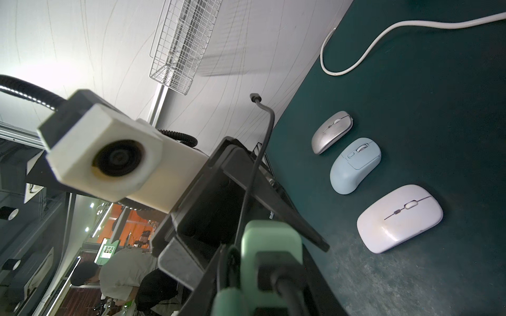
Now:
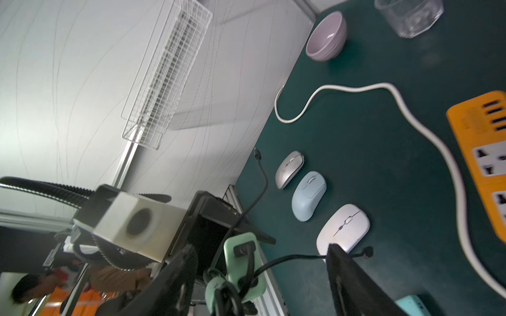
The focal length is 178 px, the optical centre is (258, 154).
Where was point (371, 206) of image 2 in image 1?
[449, 193]
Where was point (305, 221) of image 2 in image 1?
[344, 195]
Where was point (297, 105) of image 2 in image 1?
[352, 52]
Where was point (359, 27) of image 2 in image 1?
out of view
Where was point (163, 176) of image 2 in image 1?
[192, 126]
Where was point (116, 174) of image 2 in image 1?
[148, 119]
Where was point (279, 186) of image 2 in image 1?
[316, 151]
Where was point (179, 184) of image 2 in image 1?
[208, 135]
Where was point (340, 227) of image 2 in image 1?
[396, 211]
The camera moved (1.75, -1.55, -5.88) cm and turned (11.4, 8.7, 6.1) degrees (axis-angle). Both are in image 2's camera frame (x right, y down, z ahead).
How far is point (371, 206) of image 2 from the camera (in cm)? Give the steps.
In image 1: (449, 193)
Lens distortion: small
Without the rotation = (449, 193) rotated by (-11.4, -8.7, -6.1) degrees = (410, 206)
Shift in x = 410 - 371 = 39 px
Pixels from centre = 410 - 258 = 152 px
Depth = (focal length * move right - pixels from centre * move ahead) / shift = (178 * 1.75 - 152 * (-5.88)) / 39 = (311.5 - (-893.76)) / 39 = 1205.26 / 39 = 30.9 cm
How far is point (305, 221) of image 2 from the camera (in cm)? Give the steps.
In image 1: (344, 195)
Lens distortion: small
Without the rotation = (344, 195) rotated by (-11.4, -8.7, -6.1) degrees = (322, 222)
Shift in x = 322 - 305 = 17 px
Pixels from centre = 322 - 258 = 64 px
Depth = (focal length * move right - pixels from centre * move ahead) / shift = (178 * 1.75 - 64 * (-5.88)) / 17 = (311.5 - (-376.32)) / 17 = 687.82 / 17 = 40.5 cm
